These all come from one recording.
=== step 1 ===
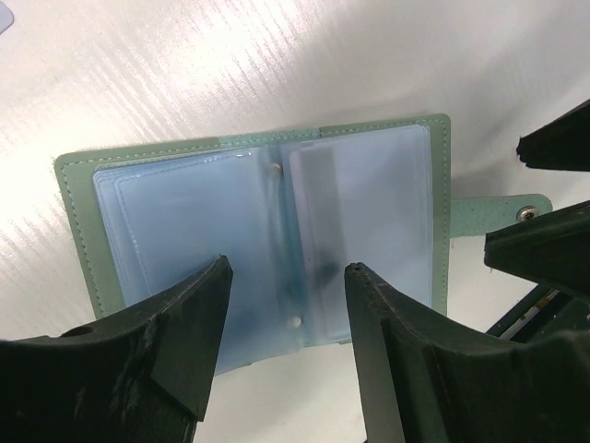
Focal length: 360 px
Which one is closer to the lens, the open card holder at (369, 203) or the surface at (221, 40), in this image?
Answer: the surface at (221, 40)
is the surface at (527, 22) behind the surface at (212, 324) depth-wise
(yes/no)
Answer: yes
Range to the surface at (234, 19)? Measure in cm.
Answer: 14.0 cm
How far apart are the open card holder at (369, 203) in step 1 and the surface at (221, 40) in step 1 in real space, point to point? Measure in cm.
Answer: 9.1 cm
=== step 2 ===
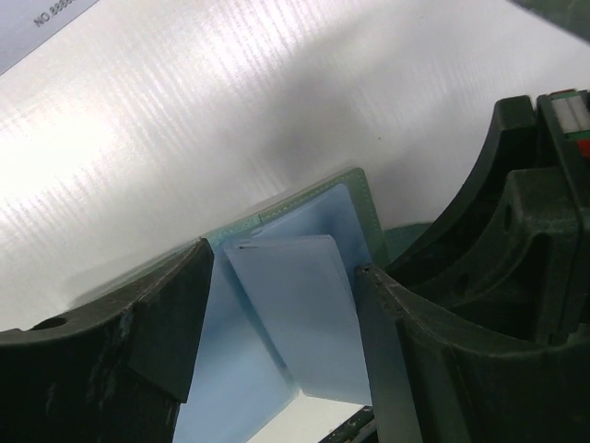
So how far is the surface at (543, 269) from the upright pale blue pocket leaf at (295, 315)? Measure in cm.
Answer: 10.2 cm
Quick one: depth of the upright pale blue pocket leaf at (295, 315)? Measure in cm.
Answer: 16.6 cm
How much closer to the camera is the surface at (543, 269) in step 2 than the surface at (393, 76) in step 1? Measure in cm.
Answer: 7.4 cm
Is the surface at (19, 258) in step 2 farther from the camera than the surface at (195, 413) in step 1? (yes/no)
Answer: yes
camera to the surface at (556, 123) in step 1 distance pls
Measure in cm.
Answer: 14.7 cm
